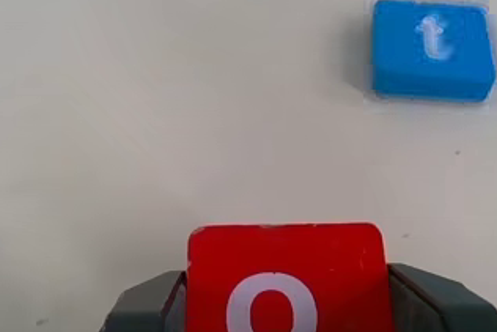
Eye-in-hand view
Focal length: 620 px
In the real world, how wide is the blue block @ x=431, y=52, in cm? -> Approx. 3.1 centimetres.
